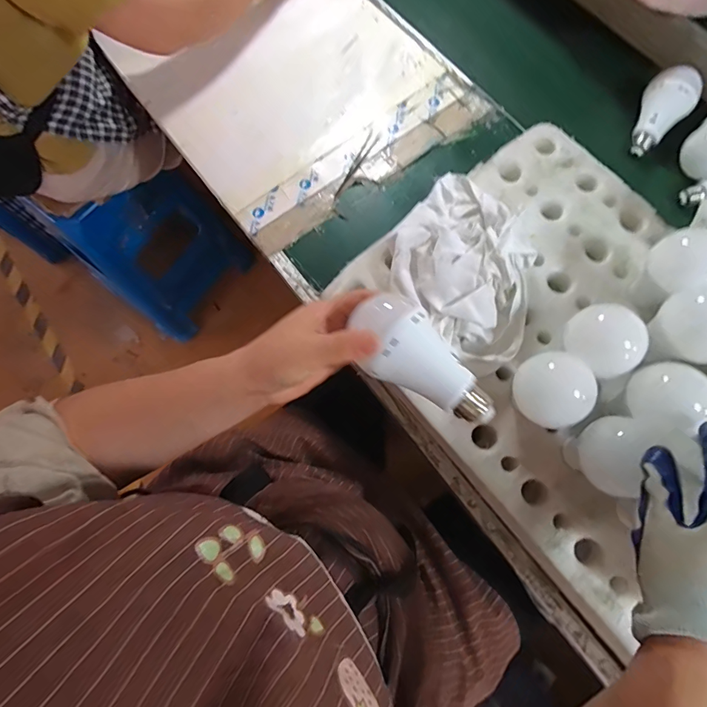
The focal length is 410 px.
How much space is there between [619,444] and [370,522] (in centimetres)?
23.3

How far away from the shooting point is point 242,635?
0.223 metres

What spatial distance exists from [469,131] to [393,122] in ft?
0.369

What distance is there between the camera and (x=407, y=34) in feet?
2.209

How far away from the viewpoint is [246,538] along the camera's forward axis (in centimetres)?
26.7

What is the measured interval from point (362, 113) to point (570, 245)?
368 millimetres

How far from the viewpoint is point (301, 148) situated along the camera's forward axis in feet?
2.013

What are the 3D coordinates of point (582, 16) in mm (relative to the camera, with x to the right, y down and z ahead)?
(419, -617, 755)

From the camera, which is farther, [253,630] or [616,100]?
[616,100]

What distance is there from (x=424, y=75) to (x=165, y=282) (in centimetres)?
82.2

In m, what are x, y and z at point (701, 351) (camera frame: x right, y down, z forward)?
(0.298, -0.001, 0.353)

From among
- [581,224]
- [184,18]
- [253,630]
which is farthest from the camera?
[184,18]

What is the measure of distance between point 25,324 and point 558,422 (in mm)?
1606

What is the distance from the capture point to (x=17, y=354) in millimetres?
1346

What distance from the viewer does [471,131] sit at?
61.2 cm

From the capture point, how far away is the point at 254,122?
2.028 ft

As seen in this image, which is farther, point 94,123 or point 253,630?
point 94,123

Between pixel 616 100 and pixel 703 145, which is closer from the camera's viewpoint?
pixel 703 145

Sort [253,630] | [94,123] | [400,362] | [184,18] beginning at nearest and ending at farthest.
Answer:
[253,630] → [400,362] → [184,18] → [94,123]

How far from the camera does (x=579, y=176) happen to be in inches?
19.93

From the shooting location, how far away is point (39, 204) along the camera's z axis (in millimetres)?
827

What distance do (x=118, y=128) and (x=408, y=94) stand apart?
1.639ft

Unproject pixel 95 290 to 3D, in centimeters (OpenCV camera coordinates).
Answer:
(-85.9, -20.9, 137.2)
